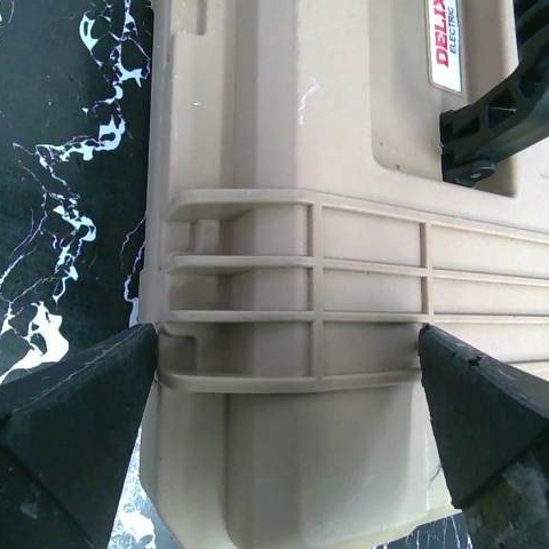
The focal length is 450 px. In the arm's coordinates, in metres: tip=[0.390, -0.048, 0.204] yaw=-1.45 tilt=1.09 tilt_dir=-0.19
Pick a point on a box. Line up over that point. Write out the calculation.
Box: at (358, 275)
Where the gripper would land: (284, 336)
Error right in the image ≈ 0.016 m
Error up in the image ≈ 0.019 m
Image right, in the arm's axes = (cos(yaw), sin(yaw)) = (cos(-1.45), sin(-1.45)) = (0.121, -0.993)
Image up, in the arm's axes = (-sin(yaw), cos(yaw)) = (0.993, 0.121)
Move = error right × image right + error up × image up = 0.016 × (0.121, -0.993) + 0.019 × (0.993, 0.121) = (0.021, -0.014) m
Target = tip + move = (0.390, -0.048) + (0.021, -0.014) = (0.411, -0.062) m
Distance to move = √(0.021² + (-0.014)²) = 0.025 m
Already lined up (within 0.02 m)? 0.025 ≥ 0.02, so no
